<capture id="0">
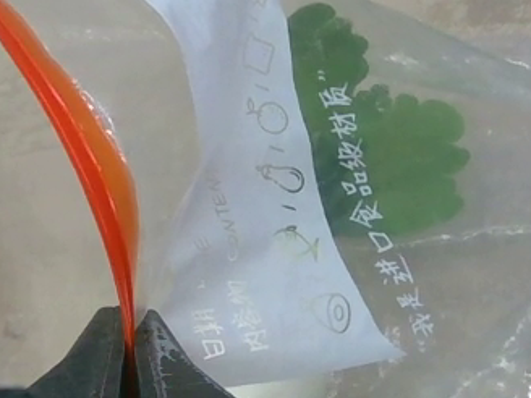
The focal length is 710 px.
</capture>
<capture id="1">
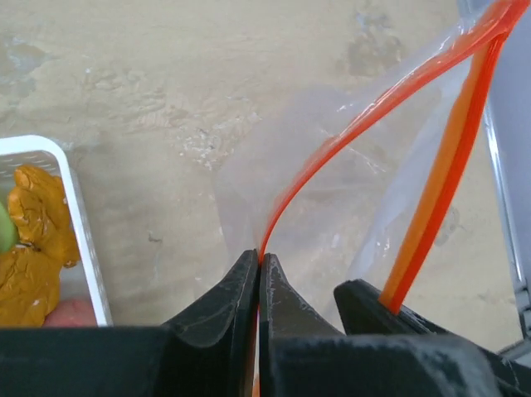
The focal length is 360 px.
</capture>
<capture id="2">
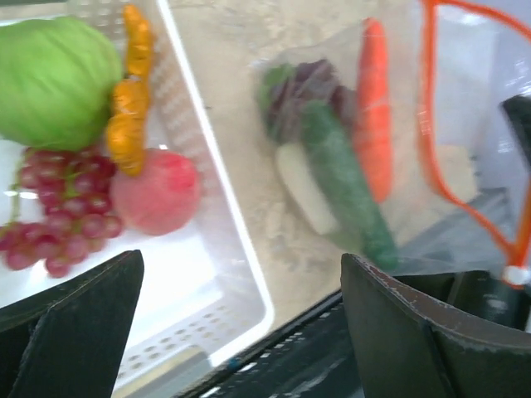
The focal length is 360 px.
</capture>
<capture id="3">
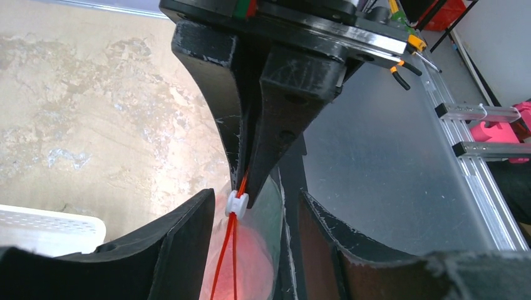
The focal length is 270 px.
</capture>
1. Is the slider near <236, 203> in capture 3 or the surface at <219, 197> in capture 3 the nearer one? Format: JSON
{"result": "slider near <236, 203> in capture 3"}
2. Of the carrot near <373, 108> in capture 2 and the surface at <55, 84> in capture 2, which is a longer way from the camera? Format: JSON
{"result": "carrot near <373, 108> in capture 2"}
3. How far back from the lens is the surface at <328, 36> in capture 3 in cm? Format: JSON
{"result_cm": 8.1}
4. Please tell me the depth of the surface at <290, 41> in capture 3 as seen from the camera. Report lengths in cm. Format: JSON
{"result_cm": 7.9}
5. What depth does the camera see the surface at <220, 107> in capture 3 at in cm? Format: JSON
{"result_cm": 11.7}
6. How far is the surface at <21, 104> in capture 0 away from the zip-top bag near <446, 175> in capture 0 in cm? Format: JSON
{"result_cm": 23.1}
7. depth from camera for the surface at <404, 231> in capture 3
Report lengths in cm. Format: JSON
{"result_cm": 51.0}
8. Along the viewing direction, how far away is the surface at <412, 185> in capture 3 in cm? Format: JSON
{"result_cm": 56.8}
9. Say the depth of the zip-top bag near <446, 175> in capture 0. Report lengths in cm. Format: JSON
{"result_cm": 33.8}
